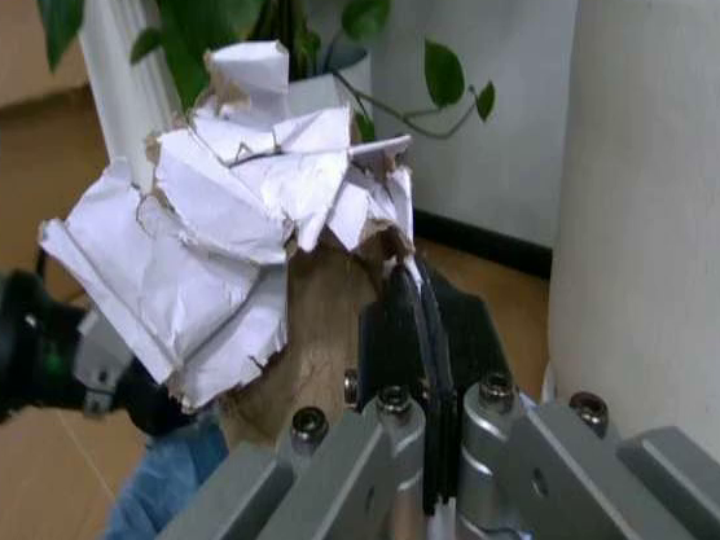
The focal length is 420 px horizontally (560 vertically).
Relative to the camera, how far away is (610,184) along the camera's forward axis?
1.196ft

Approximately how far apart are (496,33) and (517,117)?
5.57 inches

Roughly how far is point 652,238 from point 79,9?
0.663 metres

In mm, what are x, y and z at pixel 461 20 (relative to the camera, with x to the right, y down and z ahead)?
(230, -422, 947)

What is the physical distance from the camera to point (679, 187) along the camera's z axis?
0.308m

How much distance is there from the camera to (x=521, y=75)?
89.1 centimetres

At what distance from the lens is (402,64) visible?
1.079 meters

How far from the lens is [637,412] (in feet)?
1.253

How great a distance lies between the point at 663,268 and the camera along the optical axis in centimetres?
33.1

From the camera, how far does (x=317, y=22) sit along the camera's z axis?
108.8 centimetres

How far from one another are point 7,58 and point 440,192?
39.78 inches

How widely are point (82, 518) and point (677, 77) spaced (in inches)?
34.07

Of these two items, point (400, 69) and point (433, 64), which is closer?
point (433, 64)

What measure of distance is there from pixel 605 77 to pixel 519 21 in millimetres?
577

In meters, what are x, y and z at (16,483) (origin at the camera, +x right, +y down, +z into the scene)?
(-0.603, 0.281, 0.737)

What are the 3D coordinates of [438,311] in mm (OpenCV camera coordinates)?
(23, 9, 123)

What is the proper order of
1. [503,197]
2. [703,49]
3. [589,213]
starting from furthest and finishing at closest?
[503,197] > [589,213] > [703,49]

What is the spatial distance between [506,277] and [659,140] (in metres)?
0.698

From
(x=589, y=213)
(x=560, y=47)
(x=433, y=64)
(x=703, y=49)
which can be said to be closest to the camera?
(x=703, y=49)

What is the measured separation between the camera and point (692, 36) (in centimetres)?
28.3

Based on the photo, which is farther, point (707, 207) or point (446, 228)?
point (446, 228)

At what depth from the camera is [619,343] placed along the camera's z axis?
38.2cm

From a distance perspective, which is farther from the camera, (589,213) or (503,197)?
(503,197)
